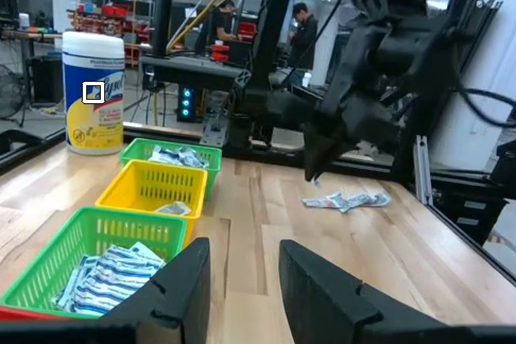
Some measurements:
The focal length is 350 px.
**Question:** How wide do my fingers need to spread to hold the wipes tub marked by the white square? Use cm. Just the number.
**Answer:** 10.6

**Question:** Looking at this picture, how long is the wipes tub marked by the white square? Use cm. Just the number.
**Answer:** 21.5

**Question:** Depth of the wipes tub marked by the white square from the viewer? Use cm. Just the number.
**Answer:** 61.8

